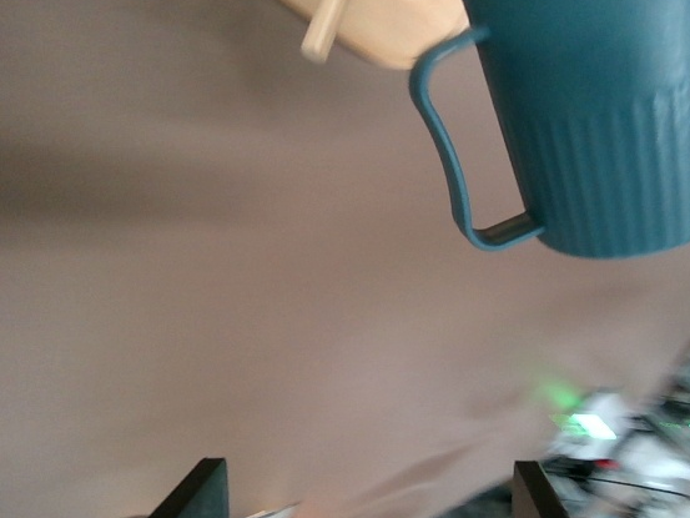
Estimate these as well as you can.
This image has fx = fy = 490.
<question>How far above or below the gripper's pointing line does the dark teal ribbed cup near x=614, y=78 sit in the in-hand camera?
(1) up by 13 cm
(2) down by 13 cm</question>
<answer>1</answer>
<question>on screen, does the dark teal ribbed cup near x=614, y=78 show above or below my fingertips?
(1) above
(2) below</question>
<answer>1</answer>
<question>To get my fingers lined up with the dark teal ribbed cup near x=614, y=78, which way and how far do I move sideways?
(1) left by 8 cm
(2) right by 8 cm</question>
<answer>2</answer>
